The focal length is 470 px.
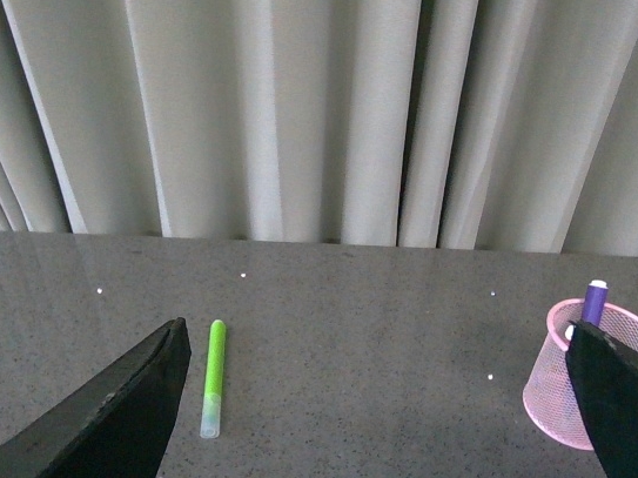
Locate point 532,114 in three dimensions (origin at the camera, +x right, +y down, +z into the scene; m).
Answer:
(0.276, -0.161, 0.596)

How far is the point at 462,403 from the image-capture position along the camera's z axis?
430 millimetres

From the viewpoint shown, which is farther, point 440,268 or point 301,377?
point 440,268

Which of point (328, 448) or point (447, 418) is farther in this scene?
point (447, 418)

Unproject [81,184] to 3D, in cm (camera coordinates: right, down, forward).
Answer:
(-31.1, -7.1, 62.0)

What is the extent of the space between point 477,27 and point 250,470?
50.1cm

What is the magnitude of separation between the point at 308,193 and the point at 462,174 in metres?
0.20

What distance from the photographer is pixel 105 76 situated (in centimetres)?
57.4

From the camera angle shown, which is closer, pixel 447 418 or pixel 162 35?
pixel 447 418

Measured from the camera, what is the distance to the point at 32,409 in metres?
0.41

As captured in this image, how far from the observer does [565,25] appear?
526 mm

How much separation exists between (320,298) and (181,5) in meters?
0.36

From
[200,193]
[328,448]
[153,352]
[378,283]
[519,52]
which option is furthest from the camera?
[200,193]

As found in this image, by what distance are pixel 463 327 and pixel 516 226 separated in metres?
0.23

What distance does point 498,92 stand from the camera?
0.53 meters

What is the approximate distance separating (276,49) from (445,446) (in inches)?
17.01

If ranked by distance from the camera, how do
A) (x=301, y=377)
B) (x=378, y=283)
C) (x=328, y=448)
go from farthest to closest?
1. (x=378, y=283)
2. (x=301, y=377)
3. (x=328, y=448)

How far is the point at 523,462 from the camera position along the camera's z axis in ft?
1.25

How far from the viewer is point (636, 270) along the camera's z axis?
0.63 meters

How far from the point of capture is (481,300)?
0.56 meters

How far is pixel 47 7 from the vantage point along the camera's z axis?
0.51m

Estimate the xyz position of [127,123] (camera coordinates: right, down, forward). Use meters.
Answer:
(-0.250, -0.150, 0.617)

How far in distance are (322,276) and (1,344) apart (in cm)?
35.2
